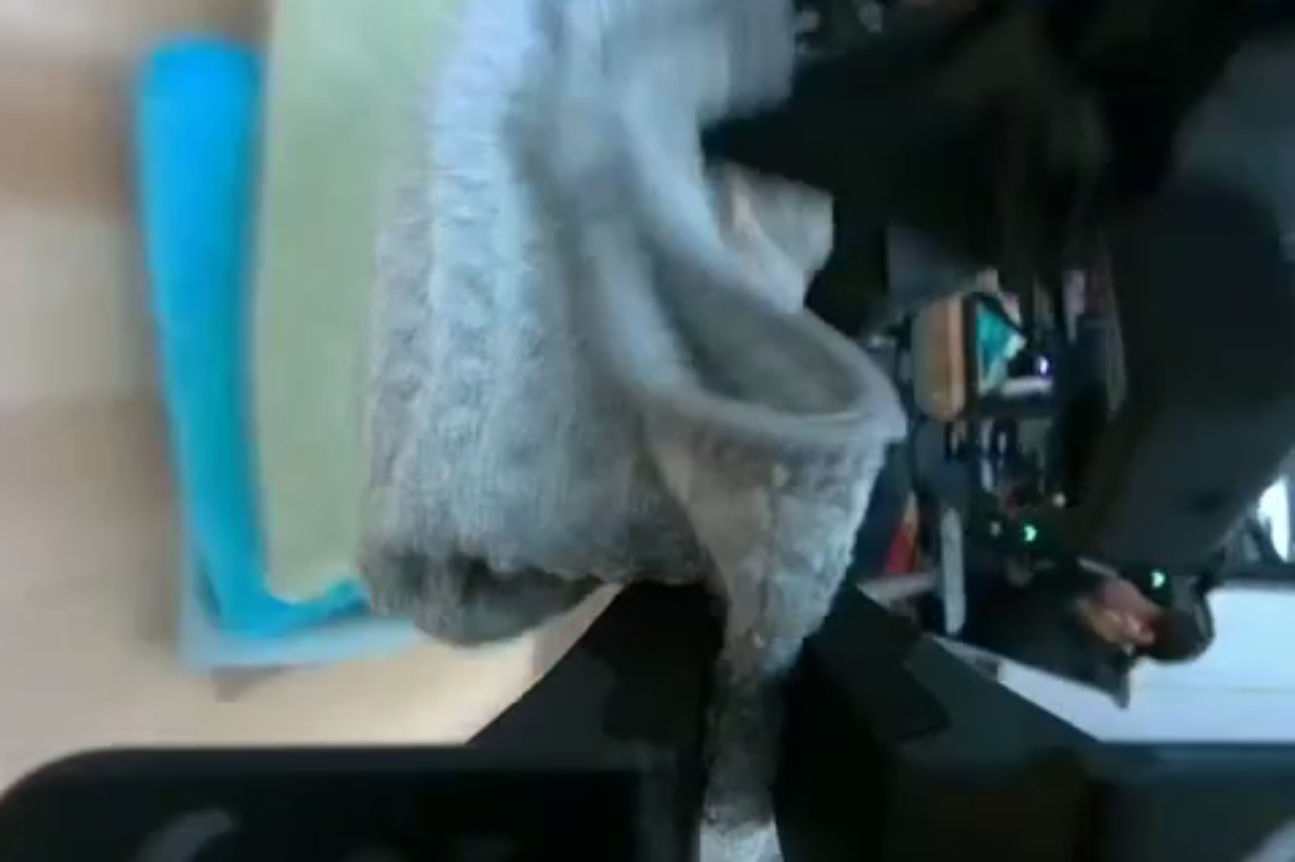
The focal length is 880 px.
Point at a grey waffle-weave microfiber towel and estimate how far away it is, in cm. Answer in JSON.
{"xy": [633, 425], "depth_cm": 9.5}
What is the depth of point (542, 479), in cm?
9.8
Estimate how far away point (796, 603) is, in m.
0.079
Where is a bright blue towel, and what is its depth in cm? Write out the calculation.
Position in the image: (201, 77)
Edges: (169, 44), (285, 633)
Apparent size = √((285 - 169)² + (633 - 44)²) = 600 px
Real size ≈ 15.5 cm
Distance from the camera = focal length × real size / apparent size = 880 × 15.5 / 600 = 22.7 cm
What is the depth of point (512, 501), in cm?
9.8
